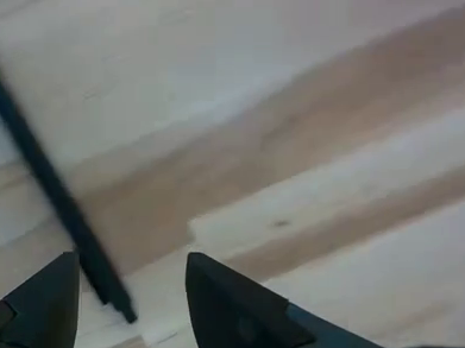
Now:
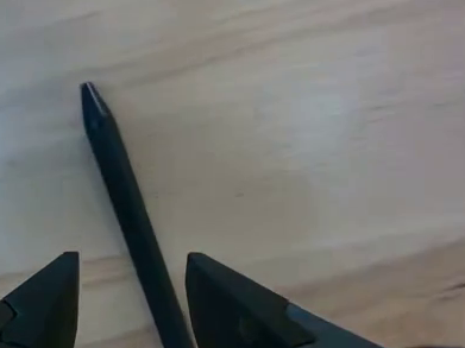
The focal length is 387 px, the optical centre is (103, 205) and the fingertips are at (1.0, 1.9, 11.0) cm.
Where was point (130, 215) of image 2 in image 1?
[23, 130]
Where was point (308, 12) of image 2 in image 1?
out of view
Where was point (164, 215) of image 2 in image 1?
[45, 124]
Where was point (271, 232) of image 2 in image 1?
[128, 122]
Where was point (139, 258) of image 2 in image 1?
[38, 167]
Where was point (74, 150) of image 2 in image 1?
out of view
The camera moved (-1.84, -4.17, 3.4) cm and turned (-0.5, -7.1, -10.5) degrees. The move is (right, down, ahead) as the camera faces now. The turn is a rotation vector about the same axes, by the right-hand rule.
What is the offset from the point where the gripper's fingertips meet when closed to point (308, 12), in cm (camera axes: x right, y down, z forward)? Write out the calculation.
Match in image 1: out of view, so can't triangulate
Depth by eye ~ 11.1 cm
Right of the camera = (x - centre x) * depth / focal length = (308 - 103) * 11.1 / 387 = 5.9 cm
Down from the camera = (y - centre y) * depth / focal length = (12 - 205) * 11.1 / 387 = -5.5 cm
Offset = (right, down, depth) - fingertips = (5.9, -5.5, 11.1) - (1.0, 1.9, 11.0) = (4.9, -7.4, 0.1) cm
Is that point where the fingertips would close? no
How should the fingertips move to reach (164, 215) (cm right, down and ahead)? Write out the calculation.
Match in image 1: (45, 124)
Lens distortion: small
With the camera's turn undone = (45, 124) rotated by (0.5, 7.1, 10.5) degrees = (109, 116)
Disparity in y = 116 - 215 = -99 px
Pixels from centre = 116 - 205 = -89 px
Depth = (focal length * move down - pixels from centre * move ahead) / disparity = (387 * (-4.17) - (-89) * 3.4) / (-99) = (-1613.79 - (-302.6)) / (-99) = -1311.19 / (-99) = 13.2 cm
Right of the camera = (x - centre x) * depth / focal length = (164 - 103) * 13.2 / 387 = 2.1 cm
Down from the camera = (y - centre y) * depth / focal length = (215 - 205) * 13.2 / 387 = 0.3 cm
Offset = (right, down, depth) - fingertips = (2.1, 0.3, 13.2) - (1.0, 1.9, 11.0) = (1.1, -1.6, 2.2) cm
Is that point where the fingertips would close? no
